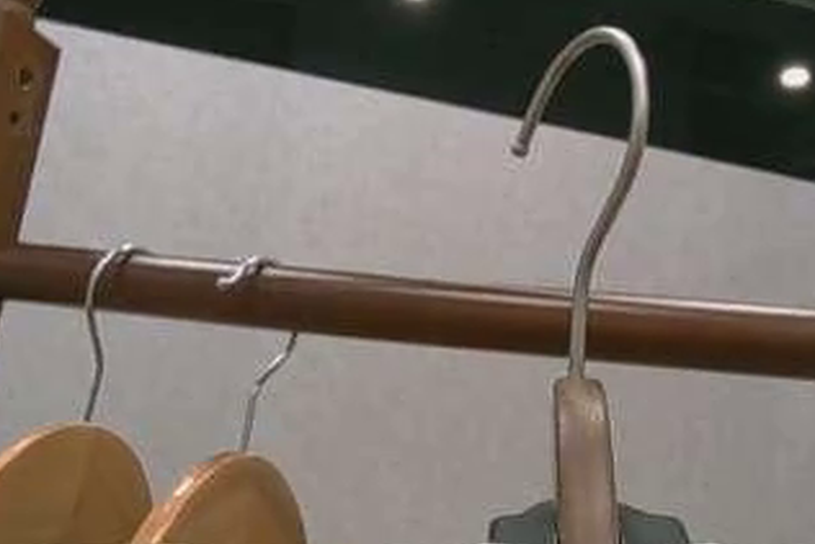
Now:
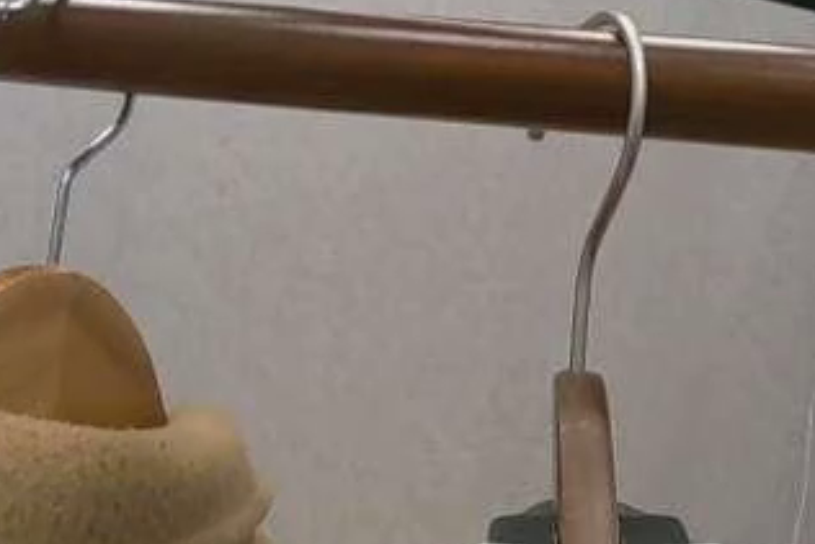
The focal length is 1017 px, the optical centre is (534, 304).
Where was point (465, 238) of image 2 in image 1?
[539, 410]
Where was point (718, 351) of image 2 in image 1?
[788, 522]
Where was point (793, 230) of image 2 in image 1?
out of view
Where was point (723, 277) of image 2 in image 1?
[790, 448]
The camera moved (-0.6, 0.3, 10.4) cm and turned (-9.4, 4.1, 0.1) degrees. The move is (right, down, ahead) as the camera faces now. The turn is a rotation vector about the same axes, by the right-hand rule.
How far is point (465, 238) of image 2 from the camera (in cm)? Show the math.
Same point in image 1: (539, 410)
Lens distortion: small
Corrected for the turn = (539, 410) rotated by (9.4, -4.1, -0.1) degrees = (466, 243)
Shift in y = 243 - 238 = 5 px, too small to triangulate
Depth by eye ≈ 202.5 cm
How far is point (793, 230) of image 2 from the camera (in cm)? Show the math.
Same point in image 1: out of view, so can't triangulate
Depth by eye ≈ 222.2 cm
